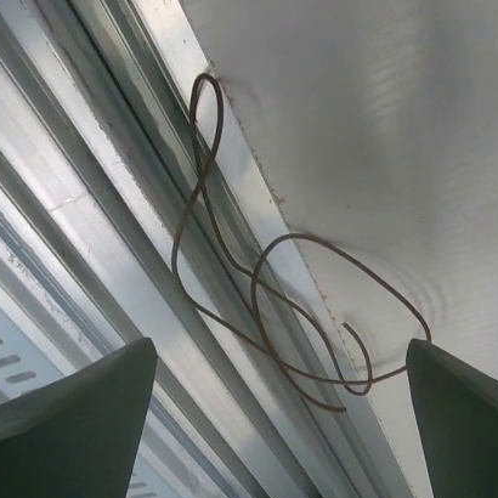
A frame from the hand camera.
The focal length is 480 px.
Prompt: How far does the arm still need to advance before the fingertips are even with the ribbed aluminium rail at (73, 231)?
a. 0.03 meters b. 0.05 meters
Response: b

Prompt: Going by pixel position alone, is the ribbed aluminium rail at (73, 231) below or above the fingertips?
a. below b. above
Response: b

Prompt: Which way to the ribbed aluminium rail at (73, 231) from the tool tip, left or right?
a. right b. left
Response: b

